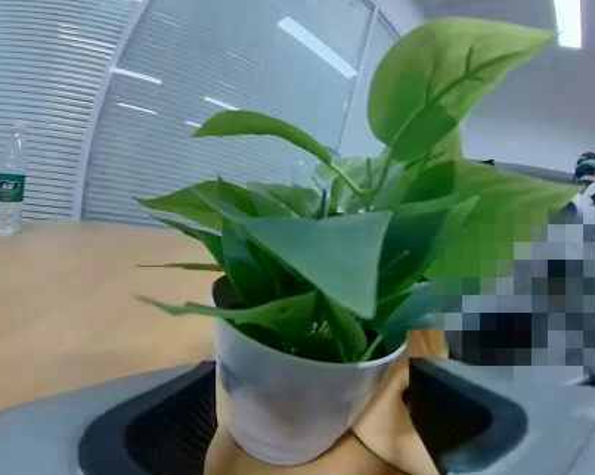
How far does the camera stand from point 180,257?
1.438 feet

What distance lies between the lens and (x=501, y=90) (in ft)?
6.529

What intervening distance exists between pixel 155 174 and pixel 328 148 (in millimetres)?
838

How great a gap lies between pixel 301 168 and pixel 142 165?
681 mm

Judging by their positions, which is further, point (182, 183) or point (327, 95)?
point (327, 95)

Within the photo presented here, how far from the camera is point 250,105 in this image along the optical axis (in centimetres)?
87.8

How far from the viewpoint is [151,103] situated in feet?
2.190

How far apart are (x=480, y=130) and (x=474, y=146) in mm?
253

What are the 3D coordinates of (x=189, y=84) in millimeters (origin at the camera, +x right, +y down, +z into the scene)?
(-408, -572, 723)

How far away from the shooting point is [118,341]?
16.7 centimetres

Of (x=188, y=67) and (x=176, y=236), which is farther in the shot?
(x=188, y=67)

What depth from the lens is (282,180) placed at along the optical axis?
1053 millimetres

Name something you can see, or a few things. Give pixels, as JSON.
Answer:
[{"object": "small white pot", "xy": [296, 399]}, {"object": "water bottle", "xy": [9, 199]}]

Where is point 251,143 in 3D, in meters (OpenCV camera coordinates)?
(-0.198, -0.402, 0.926)

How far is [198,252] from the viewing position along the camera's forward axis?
0.502 metres

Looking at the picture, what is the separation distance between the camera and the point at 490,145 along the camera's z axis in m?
2.149

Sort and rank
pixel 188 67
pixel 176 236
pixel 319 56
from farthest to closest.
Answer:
pixel 319 56 > pixel 188 67 > pixel 176 236

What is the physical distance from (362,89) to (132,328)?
1.529m
